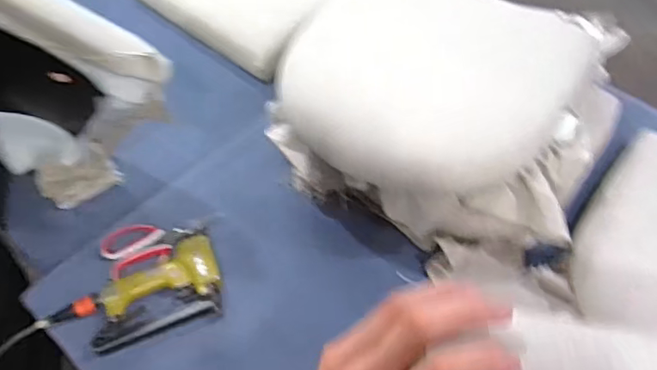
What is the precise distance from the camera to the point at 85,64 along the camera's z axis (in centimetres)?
71.4

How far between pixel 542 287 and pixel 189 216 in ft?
1.94

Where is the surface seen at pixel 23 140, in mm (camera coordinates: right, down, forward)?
(-517, -75, 950)

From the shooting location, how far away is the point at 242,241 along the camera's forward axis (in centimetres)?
91.2

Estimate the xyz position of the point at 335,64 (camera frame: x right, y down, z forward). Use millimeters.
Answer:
(11, -181, 830)

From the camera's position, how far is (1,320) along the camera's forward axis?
97.6cm

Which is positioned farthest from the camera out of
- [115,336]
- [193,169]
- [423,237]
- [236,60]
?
[236,60]

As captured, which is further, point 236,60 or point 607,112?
point 236,60

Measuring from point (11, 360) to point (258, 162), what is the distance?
24.13 inches

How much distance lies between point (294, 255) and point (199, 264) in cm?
15.1

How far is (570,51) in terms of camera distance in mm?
900

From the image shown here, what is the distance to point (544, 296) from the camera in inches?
33.02

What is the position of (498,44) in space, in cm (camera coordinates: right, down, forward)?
(25.5, -21.1, 82.4)

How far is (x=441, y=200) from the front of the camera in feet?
2.79

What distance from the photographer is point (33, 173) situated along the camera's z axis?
39.15 inches

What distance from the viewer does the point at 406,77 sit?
81.9cm

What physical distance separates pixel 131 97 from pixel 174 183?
0.28m

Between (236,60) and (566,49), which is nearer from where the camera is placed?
(566,49)

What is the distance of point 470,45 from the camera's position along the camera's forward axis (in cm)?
82.5

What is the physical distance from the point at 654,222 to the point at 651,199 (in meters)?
0.06

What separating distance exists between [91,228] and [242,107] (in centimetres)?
34.9

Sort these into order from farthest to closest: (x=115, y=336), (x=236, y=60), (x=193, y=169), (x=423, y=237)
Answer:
(x=236, y=60)
(x=193, y=169)
(x=423, y=237)
(x=115, y=336)

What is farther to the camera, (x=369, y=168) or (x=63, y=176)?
(x=63, y=176)
